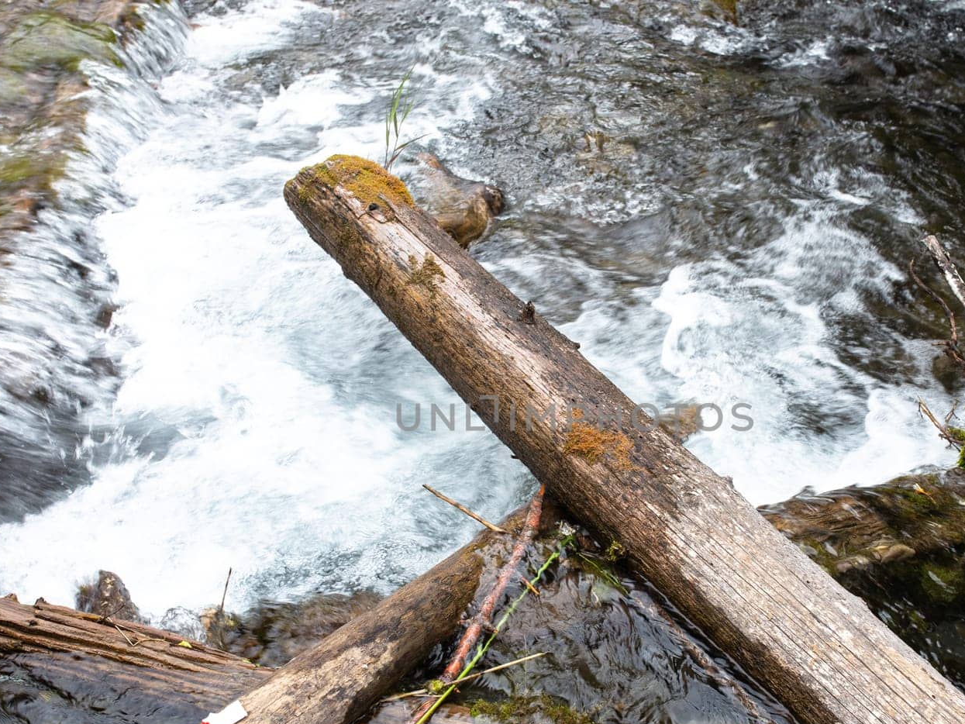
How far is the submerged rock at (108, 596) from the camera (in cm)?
318.0
